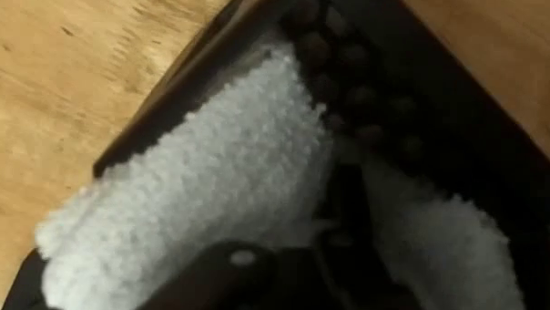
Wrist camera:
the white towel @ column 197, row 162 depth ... 13.6 centimeters
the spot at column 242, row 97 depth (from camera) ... 13.7 centimeters
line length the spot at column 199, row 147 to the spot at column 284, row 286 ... 3.4 centimeters
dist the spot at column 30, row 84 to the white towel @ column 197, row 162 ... 17.5 centimeters
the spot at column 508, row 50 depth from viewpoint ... 26.8 centimeters
